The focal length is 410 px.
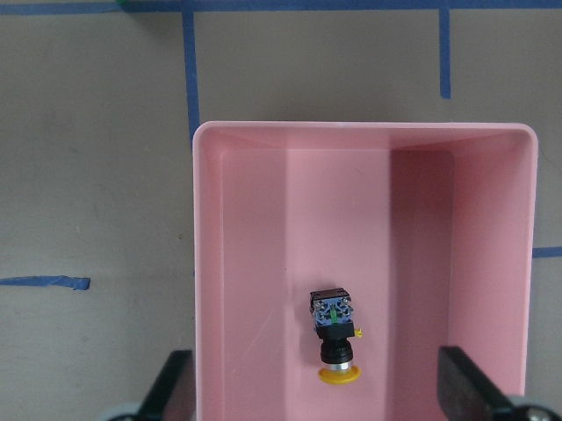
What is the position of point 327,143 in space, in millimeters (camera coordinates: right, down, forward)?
(38, -58, 342)

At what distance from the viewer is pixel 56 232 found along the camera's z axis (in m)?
0.37

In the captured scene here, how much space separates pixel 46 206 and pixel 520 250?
394 millimetres

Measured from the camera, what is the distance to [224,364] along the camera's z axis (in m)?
0.38

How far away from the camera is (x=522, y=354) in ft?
0.99

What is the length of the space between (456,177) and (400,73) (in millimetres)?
109

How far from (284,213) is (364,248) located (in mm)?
82

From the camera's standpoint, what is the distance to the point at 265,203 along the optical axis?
370 mm

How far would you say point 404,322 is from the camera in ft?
1.27

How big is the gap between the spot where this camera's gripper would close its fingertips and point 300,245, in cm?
21.7

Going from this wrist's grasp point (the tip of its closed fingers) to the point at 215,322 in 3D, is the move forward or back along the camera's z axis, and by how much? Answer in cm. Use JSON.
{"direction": "forward", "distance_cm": 19.3}

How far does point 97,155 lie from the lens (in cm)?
36.3

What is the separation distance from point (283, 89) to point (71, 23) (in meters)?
0.19

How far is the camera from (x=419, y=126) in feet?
0.92

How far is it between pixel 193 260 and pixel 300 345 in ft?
0.42

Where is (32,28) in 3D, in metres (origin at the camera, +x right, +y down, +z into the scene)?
(-0.217, -0.160, 0.352)

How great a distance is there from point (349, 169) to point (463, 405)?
0.27 metres

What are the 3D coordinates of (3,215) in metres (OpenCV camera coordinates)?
(-0.248, 0.003, 0.362)

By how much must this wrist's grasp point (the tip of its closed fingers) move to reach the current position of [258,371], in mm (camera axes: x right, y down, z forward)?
(-34, 91, 219)

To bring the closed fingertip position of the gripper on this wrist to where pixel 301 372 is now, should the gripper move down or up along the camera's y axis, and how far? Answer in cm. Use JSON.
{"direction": "down", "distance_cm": 9.3}

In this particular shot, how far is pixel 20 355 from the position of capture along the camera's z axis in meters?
0.37

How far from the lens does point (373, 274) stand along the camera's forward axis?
383 millimetres
